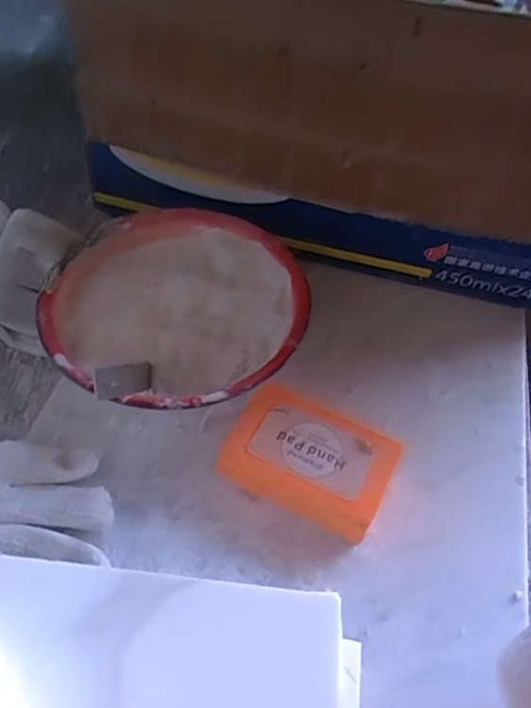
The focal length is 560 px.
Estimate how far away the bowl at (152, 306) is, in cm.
38.1
